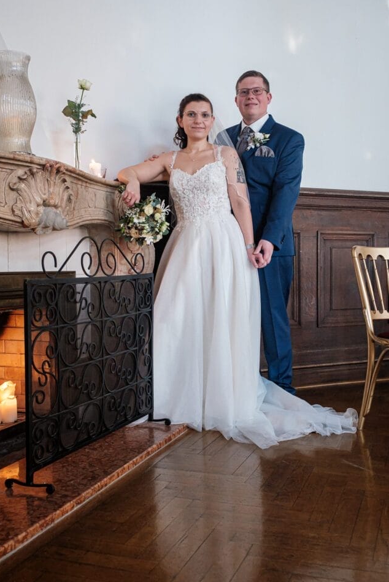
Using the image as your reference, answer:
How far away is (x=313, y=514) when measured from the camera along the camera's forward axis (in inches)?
82.9

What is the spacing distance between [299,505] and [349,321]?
2.36m

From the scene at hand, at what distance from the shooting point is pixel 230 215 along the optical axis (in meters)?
3.41

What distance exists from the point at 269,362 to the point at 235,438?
0.77 metres

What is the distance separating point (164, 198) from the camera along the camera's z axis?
3.74 metres

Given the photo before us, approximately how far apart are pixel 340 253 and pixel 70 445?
253 cm

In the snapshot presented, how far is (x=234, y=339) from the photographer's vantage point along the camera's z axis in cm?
322

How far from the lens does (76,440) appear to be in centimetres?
249

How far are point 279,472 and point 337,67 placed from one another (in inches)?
119

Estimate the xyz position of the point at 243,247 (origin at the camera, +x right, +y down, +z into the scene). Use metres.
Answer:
(0.26, -0.23, 3.37)

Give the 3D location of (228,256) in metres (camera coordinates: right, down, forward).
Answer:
(0.18, -0.18, 3.30)

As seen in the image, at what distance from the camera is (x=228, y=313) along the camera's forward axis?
3.28m

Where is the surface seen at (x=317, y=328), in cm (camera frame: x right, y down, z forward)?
(84, 25, 429)

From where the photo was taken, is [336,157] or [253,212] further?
[336,157]

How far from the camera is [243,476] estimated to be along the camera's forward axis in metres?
2.48

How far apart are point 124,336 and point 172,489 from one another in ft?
2.58

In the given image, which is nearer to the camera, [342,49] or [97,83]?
[97,83]

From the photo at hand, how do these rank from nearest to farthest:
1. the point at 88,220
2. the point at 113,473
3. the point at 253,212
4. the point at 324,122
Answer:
the point at 113,473 → the point at 88,220 → the point at 253,212 → the point at 324,122

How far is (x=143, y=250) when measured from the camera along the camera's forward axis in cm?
336

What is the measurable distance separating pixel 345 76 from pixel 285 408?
2.45 meters

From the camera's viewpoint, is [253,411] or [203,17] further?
[203,17]

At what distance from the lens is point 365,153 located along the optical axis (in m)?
4.50

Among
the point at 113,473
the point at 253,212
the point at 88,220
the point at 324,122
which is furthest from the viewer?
the point at 324,122
